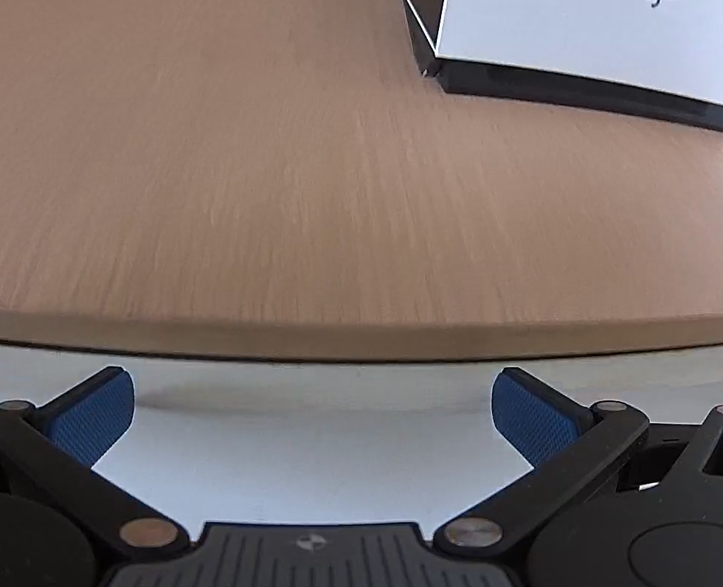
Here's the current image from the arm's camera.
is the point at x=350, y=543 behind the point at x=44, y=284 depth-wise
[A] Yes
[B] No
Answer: [B] No
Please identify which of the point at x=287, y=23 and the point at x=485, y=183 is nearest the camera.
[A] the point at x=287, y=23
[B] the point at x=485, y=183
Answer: [B] the point at x=485, y=183
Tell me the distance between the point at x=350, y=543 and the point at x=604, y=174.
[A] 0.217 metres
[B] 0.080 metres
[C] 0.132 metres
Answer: [A] 0.217 metres
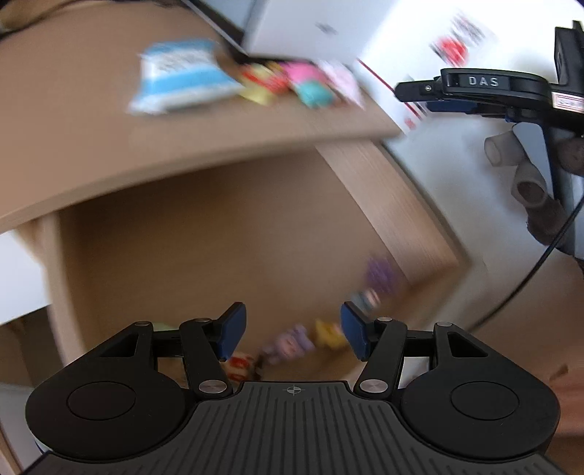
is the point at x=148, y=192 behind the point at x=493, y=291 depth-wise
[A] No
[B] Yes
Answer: [A] No
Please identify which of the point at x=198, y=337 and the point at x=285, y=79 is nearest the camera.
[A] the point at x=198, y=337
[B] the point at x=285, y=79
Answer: [A] the point at x=198, y=337
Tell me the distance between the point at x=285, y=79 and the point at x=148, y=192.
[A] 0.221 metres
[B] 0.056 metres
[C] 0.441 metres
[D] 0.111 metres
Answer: [A] 0.221 metres
